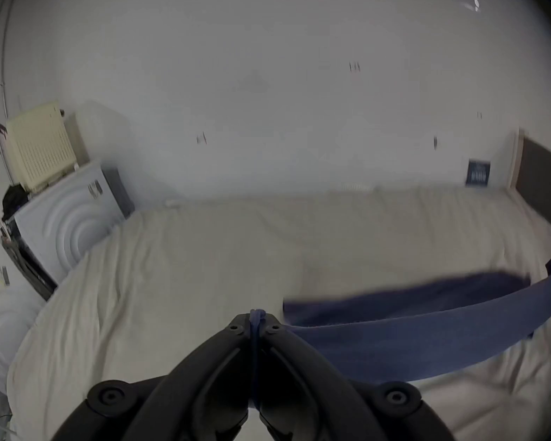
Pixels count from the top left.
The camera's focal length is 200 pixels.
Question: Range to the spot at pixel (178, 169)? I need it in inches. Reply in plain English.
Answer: The spot at pixel (178, 169) is at a depth of 34.1 inches.

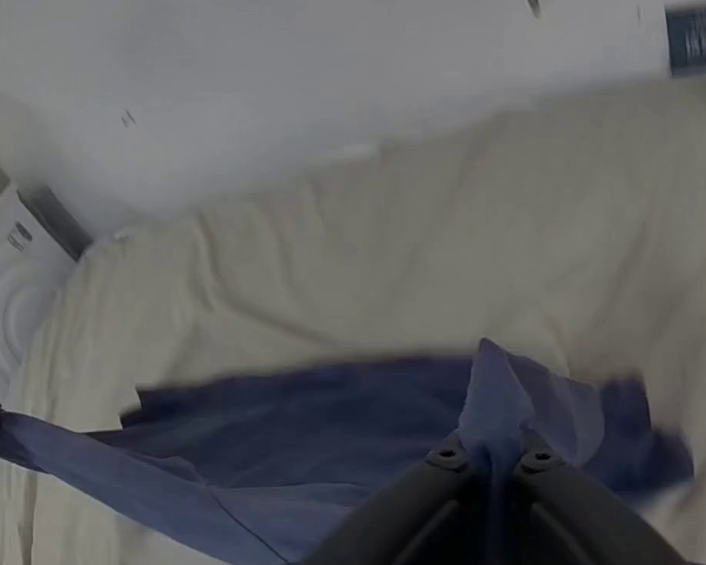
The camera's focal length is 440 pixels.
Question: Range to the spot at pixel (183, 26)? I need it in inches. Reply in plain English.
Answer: The spot at pixel (183, 26) is at a depth of 30.3 inches.

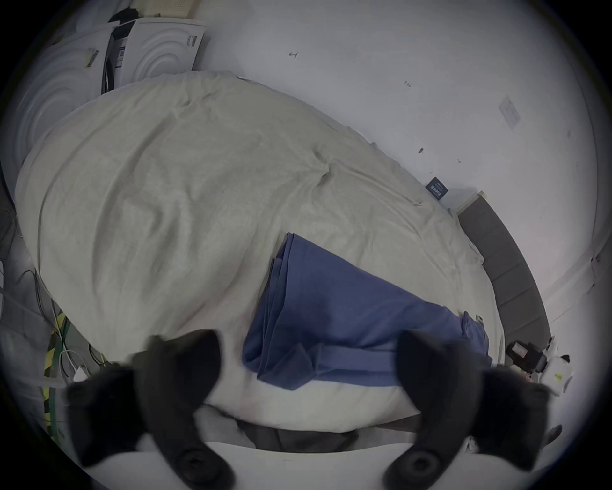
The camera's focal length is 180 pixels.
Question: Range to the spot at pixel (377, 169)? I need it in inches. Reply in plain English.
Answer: The spot at pixel (377, 169) is at a depth of 22.6 inches.

